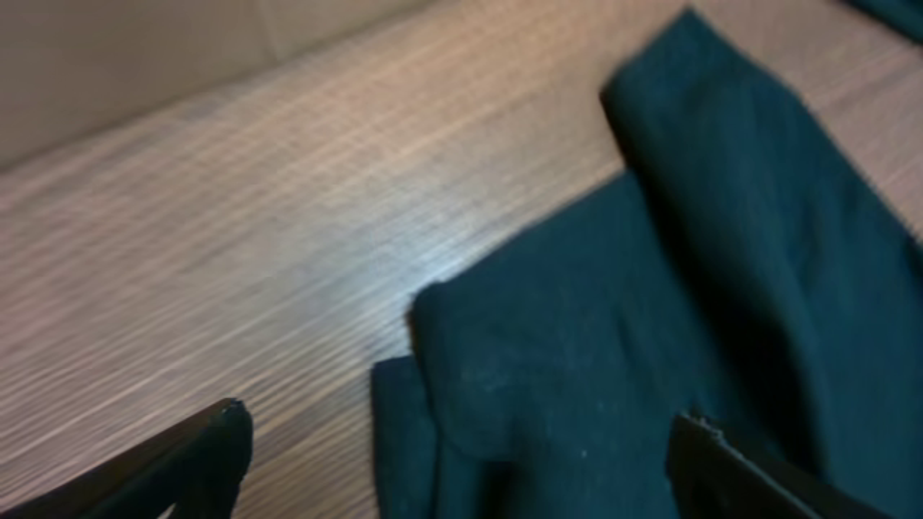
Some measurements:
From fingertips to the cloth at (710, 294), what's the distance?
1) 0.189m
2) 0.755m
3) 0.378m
1) 0.189m
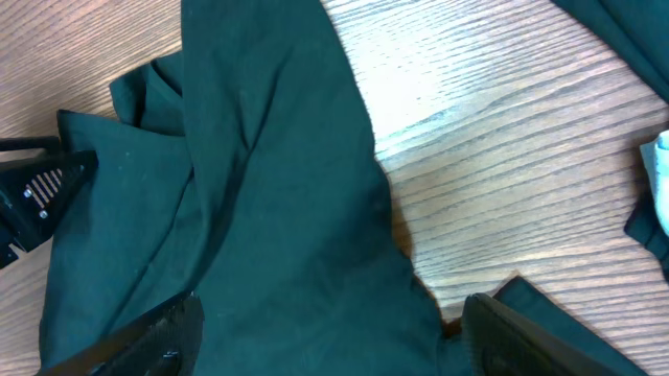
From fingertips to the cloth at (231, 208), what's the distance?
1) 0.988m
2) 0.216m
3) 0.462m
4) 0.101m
2) 0.216m
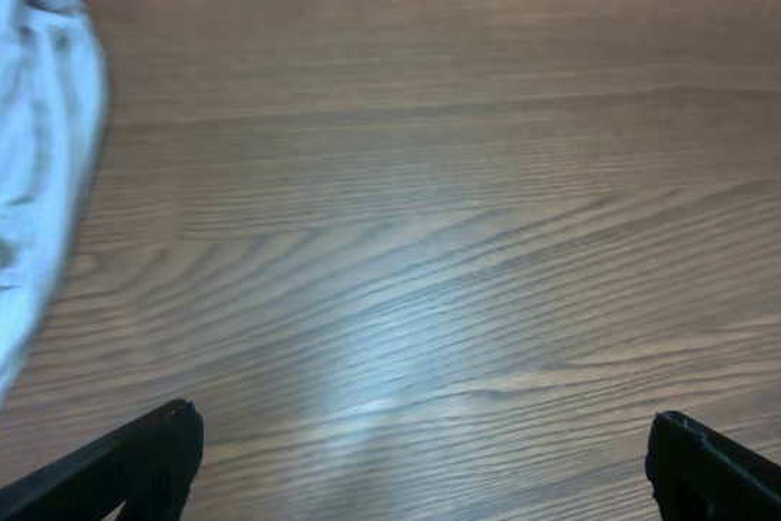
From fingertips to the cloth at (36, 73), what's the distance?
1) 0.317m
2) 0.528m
1) 0.317m
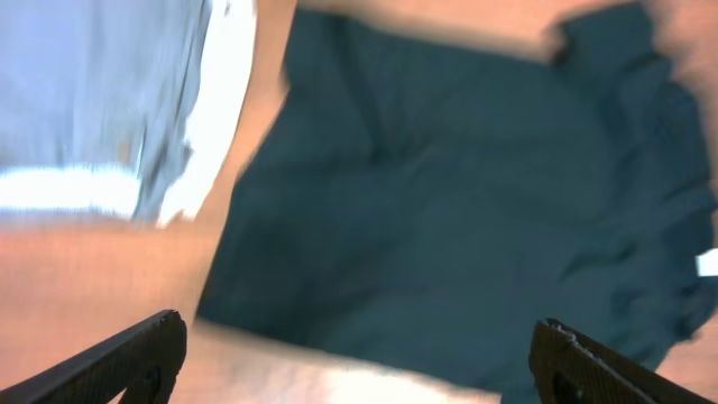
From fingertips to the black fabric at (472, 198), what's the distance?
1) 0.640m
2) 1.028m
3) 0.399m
3) 0.399m
